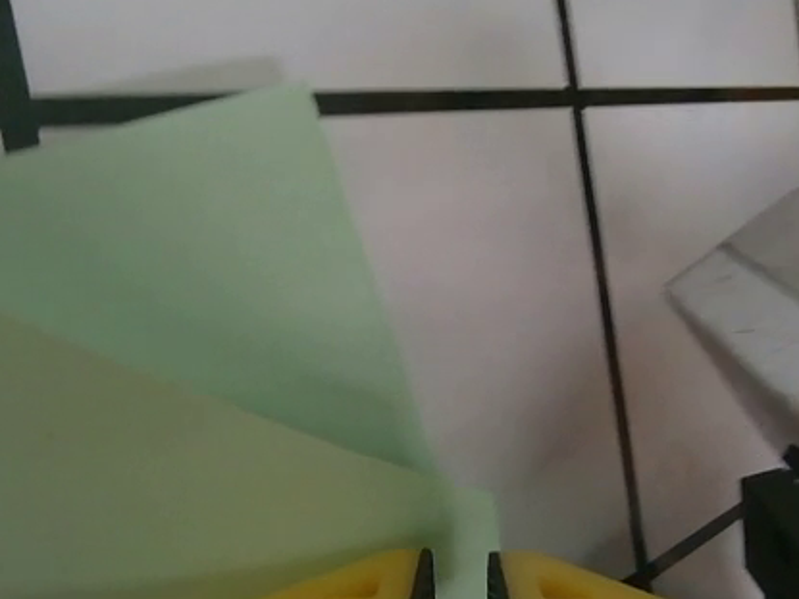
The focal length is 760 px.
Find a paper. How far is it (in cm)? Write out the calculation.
Position in the image: (181, 243)
Edges: (123, 363), (223, 100)
Size in pixels = √((223 - 123)² + (363 - 100)²) = 281 px
Physical size ≈ 3.8 cm
Depth = focal length × physical size / size in pixels = 760 × 3.8 / 281 = 10.3 cm
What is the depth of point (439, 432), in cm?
12.7
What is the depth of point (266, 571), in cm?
10.3
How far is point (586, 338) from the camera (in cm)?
15.1
